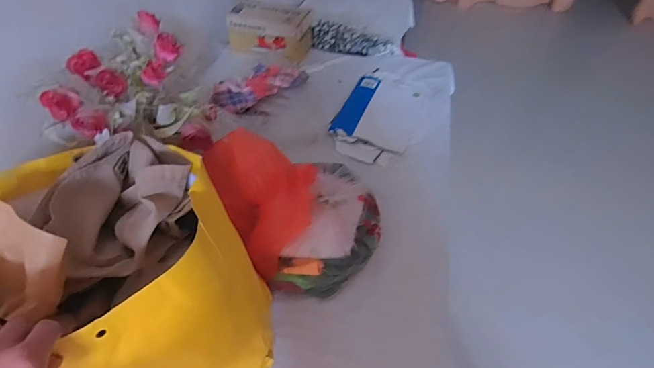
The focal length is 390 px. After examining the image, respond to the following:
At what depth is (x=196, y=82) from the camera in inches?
42.38

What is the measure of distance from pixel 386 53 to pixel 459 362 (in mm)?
1005

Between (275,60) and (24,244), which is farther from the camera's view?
(275,60)

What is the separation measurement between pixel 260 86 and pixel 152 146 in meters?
0.50

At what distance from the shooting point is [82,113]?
60.7cm

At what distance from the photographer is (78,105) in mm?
609

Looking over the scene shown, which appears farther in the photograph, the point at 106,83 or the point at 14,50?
the point at 14,50

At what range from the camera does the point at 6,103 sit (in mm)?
711

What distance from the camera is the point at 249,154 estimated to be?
656mm

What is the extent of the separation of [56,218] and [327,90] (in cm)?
79.3

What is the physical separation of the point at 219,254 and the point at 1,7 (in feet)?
2.15

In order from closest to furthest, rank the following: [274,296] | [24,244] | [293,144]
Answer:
[24,244] < [274,296] < [293,144]

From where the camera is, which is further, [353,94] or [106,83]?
[353,94]

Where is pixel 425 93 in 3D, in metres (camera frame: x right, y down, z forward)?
(0.278, -0.257, 1.091)

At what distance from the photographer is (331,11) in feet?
4.75

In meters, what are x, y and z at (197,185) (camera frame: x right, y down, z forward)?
(-0.169, 0.001, 0.503)

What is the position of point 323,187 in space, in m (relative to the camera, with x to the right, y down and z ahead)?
(-0.006, 0.007, 0.705)

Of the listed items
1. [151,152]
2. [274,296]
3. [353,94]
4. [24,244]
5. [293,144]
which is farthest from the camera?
[353,94]

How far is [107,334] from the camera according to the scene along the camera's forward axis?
35.7 centimetres

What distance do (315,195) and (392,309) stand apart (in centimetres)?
23.9

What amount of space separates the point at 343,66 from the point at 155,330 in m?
0.98

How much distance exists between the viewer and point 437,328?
1249 millimetres

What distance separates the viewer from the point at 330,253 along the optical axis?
25.92 inches
